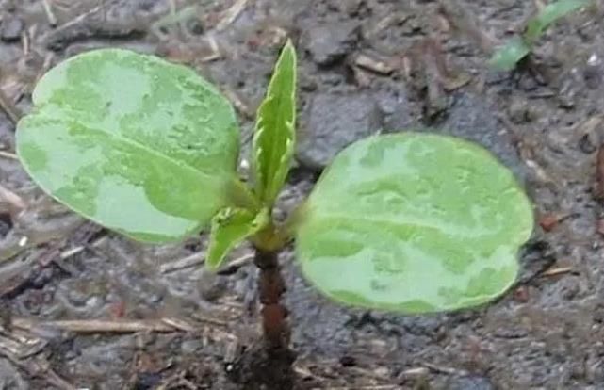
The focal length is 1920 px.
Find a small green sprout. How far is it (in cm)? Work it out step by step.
Position in the image: (345, 223)
Edge pixels: (24, 118), (514, 257)
Apparent size = sqrt((514 - 24)**2 + (257 - 118)**2) = 509 px
Real size ~ 3.7 cm
Depth = focal length * real size / apparent size = 1920 * 3.7 / 509 = 14.0 cm
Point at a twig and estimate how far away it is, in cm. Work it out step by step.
Position in the image: (106, 326)
Edge pixels: (12, 324), (193, 328)
Apparent size = sqrt((193 - 12)**2 + (328 - 324)**2) = 181 px
Real size ~ 1.5 cm
Depth = focal length * real size / apparent size = 1920 * 1.5 / 181 = 15.9 cm
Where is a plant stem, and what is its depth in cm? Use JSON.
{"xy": [272, 301], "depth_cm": 15.0}
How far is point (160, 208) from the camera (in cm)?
13.8
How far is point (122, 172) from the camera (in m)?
0.139
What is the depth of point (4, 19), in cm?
18.6
